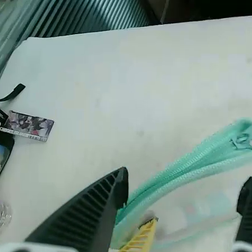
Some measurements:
The small card seen at <28, 124> measures 4.9 centimeters across.
From the viewpoint of this photo, the small card seen at <28, 124> is 55.3 centimeters away.
